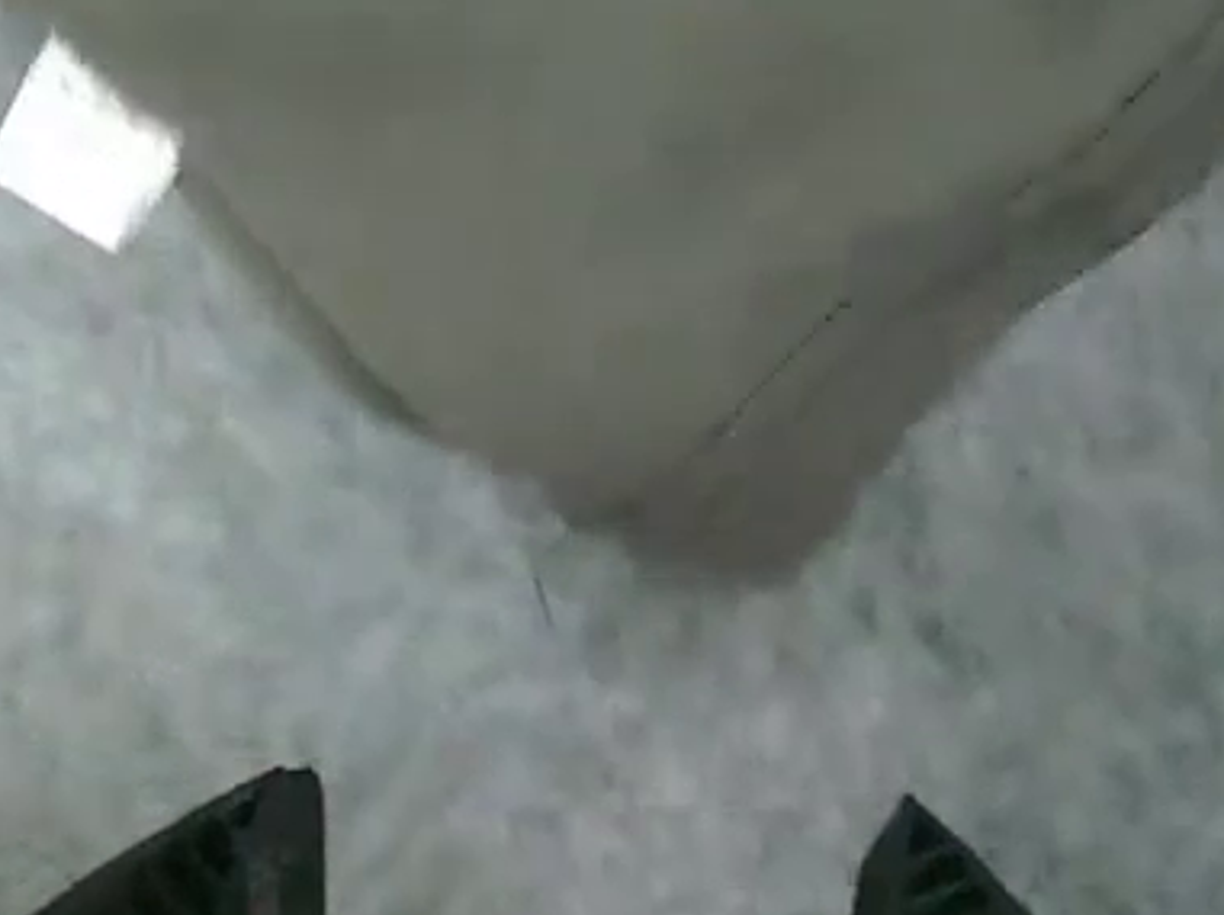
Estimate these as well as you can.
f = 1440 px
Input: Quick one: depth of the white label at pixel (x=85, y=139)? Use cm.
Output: 15 cm
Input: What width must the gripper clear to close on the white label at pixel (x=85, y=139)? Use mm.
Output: 17 mm
